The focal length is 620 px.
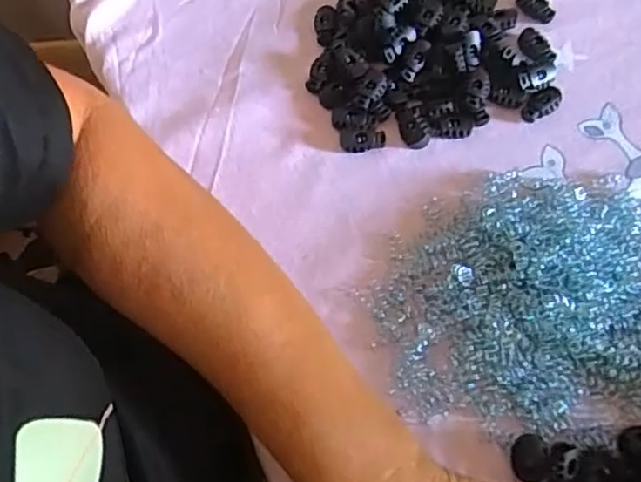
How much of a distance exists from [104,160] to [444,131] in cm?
21.1

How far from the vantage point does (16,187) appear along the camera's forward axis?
252 millimetres

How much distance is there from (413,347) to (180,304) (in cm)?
12.8

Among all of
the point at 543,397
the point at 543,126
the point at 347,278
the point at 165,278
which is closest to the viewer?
the point at 165,278

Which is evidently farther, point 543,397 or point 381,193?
point 381,193

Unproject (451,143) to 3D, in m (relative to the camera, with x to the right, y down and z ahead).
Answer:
(0.082, -0.061, 0.389)

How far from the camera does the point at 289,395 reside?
0.267 m

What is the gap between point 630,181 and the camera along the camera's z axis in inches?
14.74

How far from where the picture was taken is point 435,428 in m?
0.321

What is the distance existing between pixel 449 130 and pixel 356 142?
0.195 feet

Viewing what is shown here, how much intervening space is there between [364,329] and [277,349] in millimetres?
83

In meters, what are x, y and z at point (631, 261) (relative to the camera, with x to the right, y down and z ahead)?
(0.171, 0.011, 0.340)

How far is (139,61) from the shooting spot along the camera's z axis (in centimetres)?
42.4

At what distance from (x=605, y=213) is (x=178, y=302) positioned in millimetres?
244

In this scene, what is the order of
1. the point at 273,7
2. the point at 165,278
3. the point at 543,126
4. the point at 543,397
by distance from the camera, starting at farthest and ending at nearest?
the point at 273,7, the point at 543,126, the point at 543,397, the point at 165,278

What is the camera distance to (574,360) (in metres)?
0.324

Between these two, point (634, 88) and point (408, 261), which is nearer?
point (408, 261)

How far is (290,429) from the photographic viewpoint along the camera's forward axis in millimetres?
266

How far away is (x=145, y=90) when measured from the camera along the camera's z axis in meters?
0.415

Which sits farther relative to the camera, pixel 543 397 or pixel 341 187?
pixel 341 187

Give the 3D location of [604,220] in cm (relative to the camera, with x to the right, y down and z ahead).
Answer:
(16.1, -1.1, 35.1)

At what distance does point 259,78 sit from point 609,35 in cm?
24.0

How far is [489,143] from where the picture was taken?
15.33 inches
